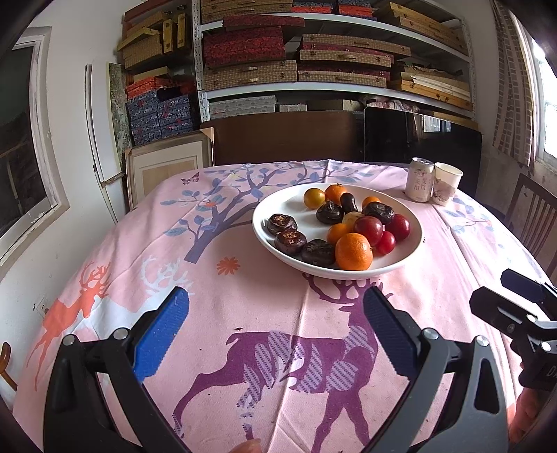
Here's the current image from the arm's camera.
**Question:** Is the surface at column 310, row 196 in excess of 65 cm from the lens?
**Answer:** No

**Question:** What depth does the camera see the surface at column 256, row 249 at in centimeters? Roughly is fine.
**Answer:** 30 cm

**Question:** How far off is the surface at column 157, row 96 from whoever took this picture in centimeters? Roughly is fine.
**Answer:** 108 cm

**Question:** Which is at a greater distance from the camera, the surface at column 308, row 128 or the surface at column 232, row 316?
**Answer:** The surface at column 308, row 128

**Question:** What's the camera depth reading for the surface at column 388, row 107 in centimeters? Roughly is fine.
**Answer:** 100 cm

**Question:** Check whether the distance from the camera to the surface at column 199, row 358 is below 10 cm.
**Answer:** No

